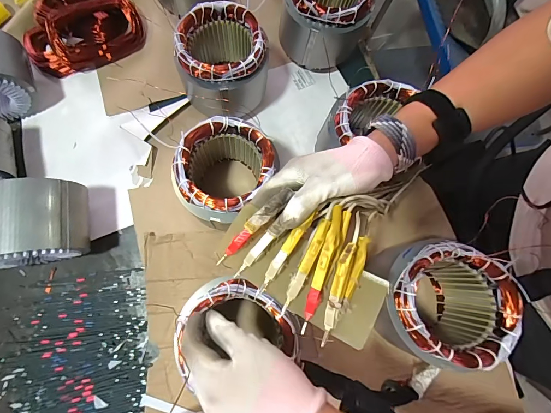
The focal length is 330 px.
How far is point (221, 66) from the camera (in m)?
0.517
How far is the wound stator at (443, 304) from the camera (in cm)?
46.5
